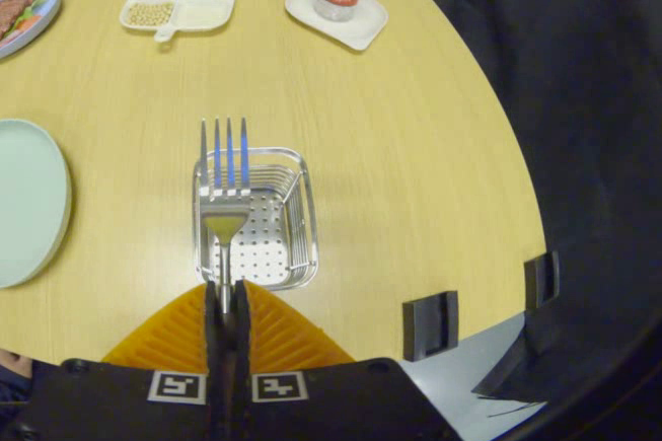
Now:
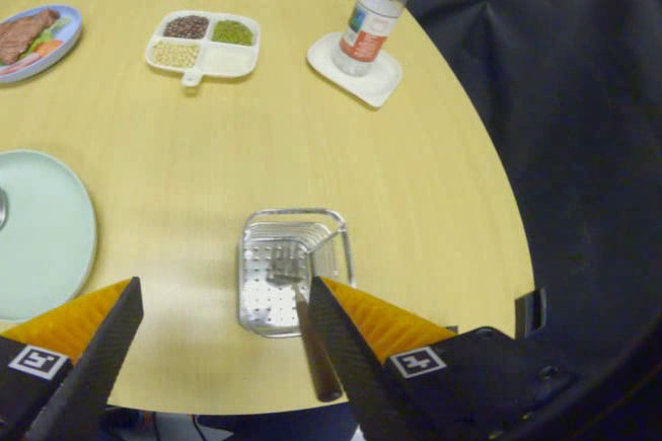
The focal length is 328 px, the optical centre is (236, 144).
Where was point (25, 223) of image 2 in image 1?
[8, 189]
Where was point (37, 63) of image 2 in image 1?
[18, 38]
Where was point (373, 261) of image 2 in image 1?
[359, 212]
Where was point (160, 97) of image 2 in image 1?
[135, 56]
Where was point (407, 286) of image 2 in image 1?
[399, 240]
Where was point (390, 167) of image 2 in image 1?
[377, 112]
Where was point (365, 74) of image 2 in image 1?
[348, 19]
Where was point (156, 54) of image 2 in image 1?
[131, 16]
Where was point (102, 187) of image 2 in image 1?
[79, 146]
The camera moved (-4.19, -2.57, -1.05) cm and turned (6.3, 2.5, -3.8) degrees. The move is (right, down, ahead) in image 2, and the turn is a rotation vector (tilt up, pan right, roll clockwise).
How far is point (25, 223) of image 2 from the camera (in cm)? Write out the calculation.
Same point in image 1: (8, 189)
Lens distortion: too large to triangulate
Depth ≈ 28.4 cm
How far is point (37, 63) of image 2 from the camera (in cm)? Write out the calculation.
Same point in image 1: (18, 38)
Lens distortion: too large to triangulate
Depth ≈ 39.9 cm
